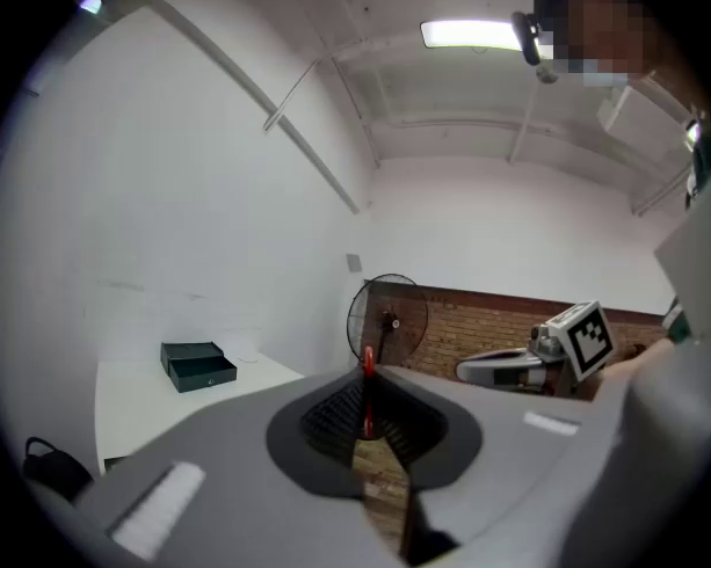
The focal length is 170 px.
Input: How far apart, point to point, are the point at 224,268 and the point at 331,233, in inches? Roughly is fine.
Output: Approximately 38 inches
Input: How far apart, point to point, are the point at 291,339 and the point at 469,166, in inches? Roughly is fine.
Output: Approximately 103 inches
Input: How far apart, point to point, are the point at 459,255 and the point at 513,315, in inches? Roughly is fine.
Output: Approximately 32 inches
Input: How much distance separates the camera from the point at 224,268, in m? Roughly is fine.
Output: Approximately 0.72 meters
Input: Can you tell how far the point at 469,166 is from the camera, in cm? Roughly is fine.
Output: Approximately 163 centimeters
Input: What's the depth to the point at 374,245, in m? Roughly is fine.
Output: Approximately 1.84 meters
